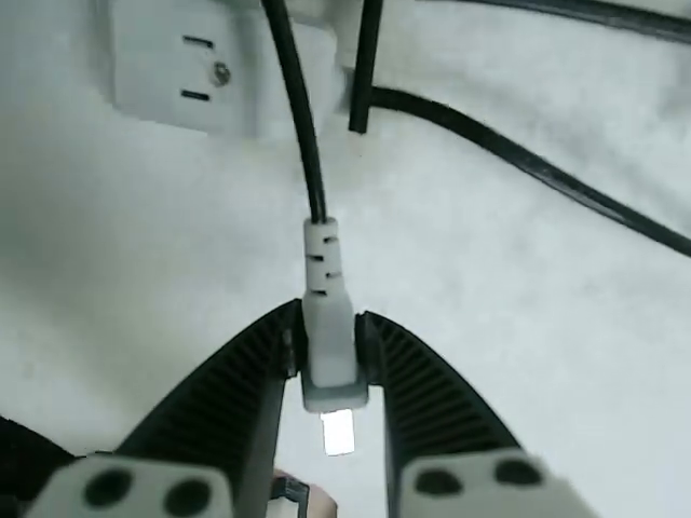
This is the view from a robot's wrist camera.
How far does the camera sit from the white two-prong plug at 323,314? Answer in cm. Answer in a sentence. The camera is separated from the white two-prong plug at 323,314 by 12.2 cm.
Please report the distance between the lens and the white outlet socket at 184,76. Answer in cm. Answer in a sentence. In this image, the depth of the white outlet socket at 184,76 is roughly 12.3 cm.
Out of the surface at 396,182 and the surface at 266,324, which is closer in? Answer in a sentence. Of the surface at 396,182 and the surface at 266,324, the lower depth value goes to the surface at 266,324.
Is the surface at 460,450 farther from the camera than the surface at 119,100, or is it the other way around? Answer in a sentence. Between the surface at 460,450 and the surface at 119,100, the greater distance from the camera belongs to the surface at 119,100.
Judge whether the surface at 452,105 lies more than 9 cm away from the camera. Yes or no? Yes.
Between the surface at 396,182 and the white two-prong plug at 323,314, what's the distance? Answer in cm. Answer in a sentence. A straight line from the surface at 396,182 to the white two-prong plug at 323,314 would be 5.0 cm long.
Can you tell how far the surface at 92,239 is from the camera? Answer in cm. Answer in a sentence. The range from the camera to the surface at 92,239 is 16.9 cm.
